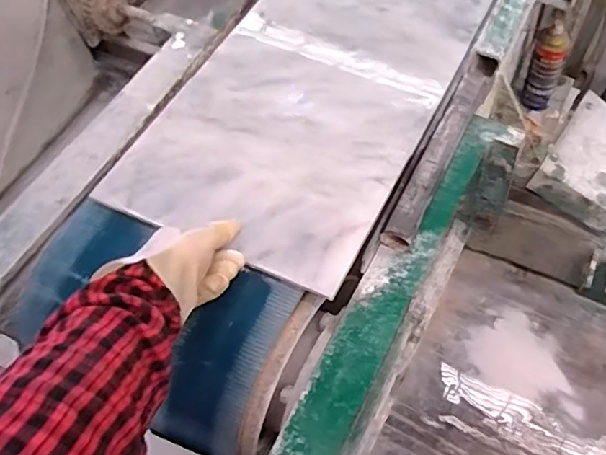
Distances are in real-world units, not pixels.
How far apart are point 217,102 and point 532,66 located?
642mm

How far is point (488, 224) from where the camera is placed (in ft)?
2.67

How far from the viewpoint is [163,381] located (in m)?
0.43

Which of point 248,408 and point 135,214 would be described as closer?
point 248,408

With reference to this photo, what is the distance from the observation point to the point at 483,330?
1256mm

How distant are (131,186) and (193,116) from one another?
0.12m

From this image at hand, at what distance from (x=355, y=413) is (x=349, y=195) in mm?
241

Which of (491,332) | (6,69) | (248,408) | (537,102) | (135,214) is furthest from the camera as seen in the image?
(6,69)

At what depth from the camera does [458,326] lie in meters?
1.29

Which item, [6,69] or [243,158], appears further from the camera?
[6,69]

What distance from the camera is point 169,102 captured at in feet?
2.41

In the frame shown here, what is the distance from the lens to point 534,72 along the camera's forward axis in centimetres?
102.6

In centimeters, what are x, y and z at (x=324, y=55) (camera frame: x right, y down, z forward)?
(3.3, -21.9, 72.6)

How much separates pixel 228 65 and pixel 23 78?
1021mm

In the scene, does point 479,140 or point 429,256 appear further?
point 479,140

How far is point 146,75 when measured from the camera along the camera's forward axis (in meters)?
0.81

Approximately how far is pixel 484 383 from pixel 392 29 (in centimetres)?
82.1

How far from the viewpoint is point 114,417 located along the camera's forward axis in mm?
353

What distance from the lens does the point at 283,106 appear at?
69.8cm

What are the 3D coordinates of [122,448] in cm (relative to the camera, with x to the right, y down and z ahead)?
(-10.7, 13.6, 35.0)

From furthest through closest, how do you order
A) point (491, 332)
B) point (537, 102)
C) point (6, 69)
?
point (6, 69), point (491, 332), point (537, 102)

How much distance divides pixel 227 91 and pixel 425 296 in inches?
15.82

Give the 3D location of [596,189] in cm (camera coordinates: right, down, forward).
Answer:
(58.6, -7.9, 101.4)
